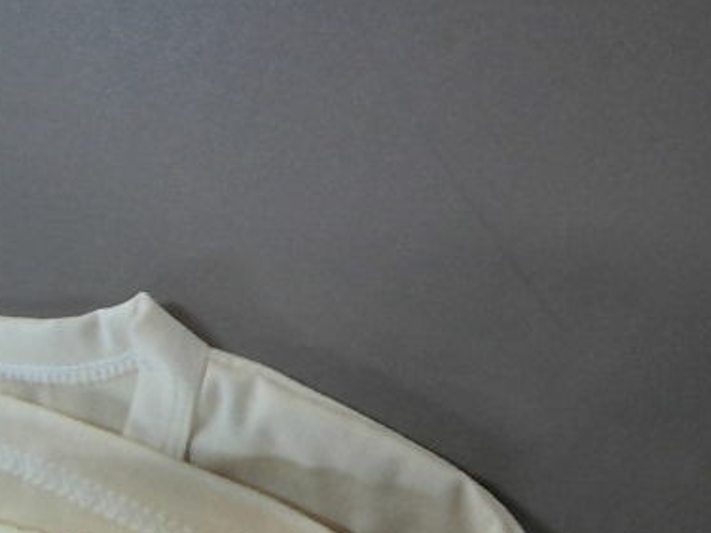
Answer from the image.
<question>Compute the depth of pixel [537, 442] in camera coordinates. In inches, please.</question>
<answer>7.2</answer>
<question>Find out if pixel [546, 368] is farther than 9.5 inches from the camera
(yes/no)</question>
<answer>no</answer>
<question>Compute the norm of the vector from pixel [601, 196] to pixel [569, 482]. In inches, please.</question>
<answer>2.3</answer>
